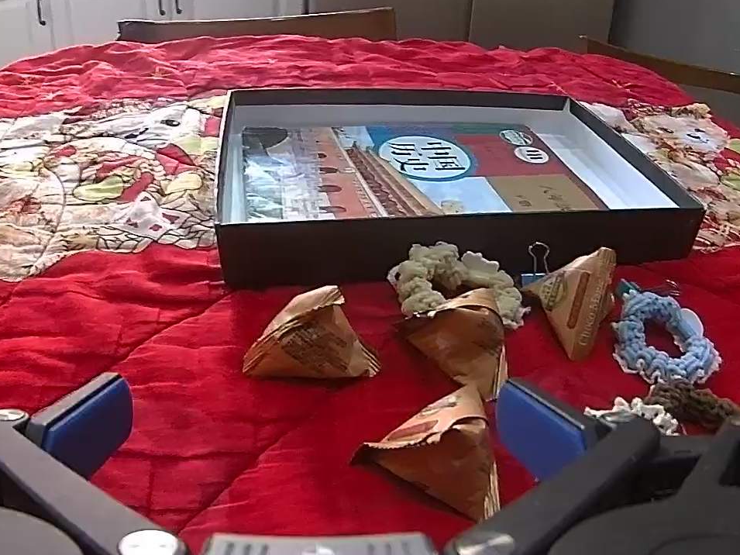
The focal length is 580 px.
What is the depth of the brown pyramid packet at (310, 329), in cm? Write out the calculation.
True span ≈ 4.0 cm
Opposite edges: (310, 291), (310, 377)
Apparent span = 377 - 291 = 86 px
Distance = focal length × true span / apparent span = 580 × 4.0 / 86 = 27.0 cm
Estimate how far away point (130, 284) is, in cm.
31.5
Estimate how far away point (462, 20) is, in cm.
152.7
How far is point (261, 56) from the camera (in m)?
0.68
